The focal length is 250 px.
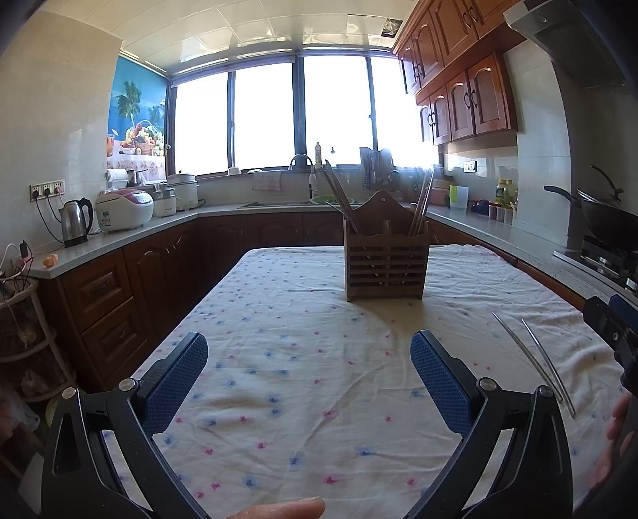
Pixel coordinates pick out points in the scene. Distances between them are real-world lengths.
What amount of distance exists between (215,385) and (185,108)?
270.1 cm

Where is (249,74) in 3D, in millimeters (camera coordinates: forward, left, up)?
(1855, 560, 1839)

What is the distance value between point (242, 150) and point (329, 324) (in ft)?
7.18

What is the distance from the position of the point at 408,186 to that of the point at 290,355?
1.80 metres

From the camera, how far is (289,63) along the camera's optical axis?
5.890 feet

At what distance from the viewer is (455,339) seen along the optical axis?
285 mm

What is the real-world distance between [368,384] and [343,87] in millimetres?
2387

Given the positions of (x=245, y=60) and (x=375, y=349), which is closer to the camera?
(x=375, y=349)

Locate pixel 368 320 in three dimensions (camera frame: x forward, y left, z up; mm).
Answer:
(356, -92, -88)

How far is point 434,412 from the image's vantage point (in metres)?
0.18

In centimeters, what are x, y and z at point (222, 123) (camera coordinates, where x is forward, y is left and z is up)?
(201.6, 81.8, 133.4)

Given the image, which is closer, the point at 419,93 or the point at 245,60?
the point at 419,93

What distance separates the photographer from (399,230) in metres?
0.43

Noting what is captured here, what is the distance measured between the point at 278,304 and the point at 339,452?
28.0cm

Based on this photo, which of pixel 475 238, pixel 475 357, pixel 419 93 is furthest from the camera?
pixel 419 93

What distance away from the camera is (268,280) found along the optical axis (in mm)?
524

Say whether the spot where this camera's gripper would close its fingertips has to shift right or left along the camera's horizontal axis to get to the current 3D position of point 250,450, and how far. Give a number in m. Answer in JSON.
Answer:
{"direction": "left", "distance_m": 0.047}

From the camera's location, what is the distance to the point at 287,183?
1949 millimetres

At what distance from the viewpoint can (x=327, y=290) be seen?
46.9 cm

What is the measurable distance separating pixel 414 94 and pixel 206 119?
6.308 ft

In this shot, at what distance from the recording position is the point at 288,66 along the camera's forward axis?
1808 millimetres

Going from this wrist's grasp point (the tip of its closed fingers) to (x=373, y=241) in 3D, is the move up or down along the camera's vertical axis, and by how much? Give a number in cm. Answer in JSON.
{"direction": "up", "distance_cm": 6.8}

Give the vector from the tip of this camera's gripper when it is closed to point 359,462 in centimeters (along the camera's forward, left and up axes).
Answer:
(1.4, -4.2, -12.4)

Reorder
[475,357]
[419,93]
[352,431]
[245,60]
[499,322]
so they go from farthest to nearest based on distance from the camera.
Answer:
[245,60] → [419,93] → [499,322] → [475,357] → [352,431]

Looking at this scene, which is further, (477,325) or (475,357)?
(477,325)

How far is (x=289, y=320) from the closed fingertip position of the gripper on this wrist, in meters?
0.24

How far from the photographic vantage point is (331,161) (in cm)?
202.9
